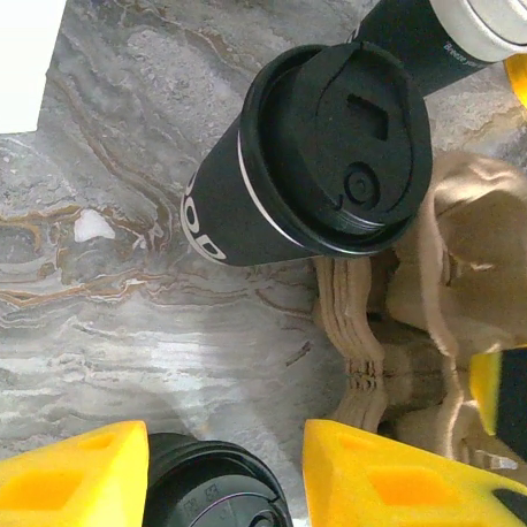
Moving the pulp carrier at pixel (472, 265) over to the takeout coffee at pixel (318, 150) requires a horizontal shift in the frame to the left.
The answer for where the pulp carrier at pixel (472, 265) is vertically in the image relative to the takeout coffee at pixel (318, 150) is down.
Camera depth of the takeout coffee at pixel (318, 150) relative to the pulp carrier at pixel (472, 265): closer.
